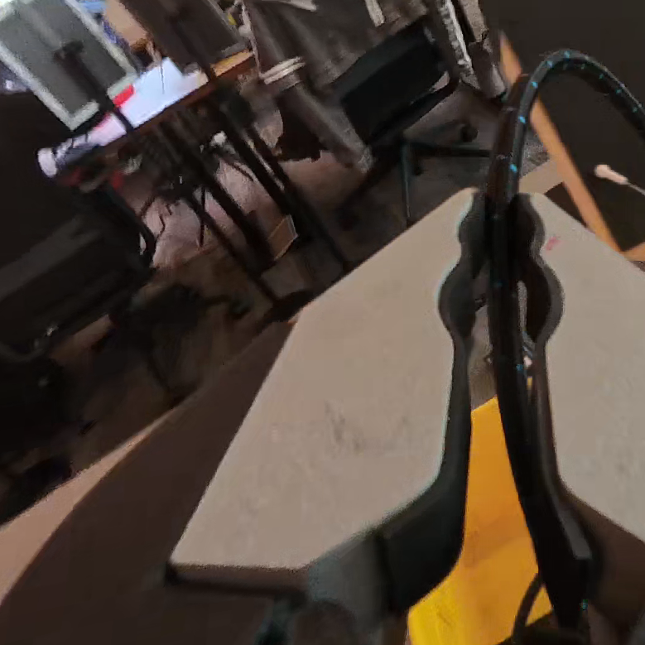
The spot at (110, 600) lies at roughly seven centimetres from the camera.
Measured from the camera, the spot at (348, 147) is one hundred ninety-seven centimetres away.
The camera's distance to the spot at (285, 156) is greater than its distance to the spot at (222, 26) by one hundred seven centimetres.
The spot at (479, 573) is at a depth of fifty centimetres.
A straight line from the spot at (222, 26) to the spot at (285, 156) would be one hundred eight centimetres long.
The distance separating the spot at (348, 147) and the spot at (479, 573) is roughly one hundred sixty-four centimetres.
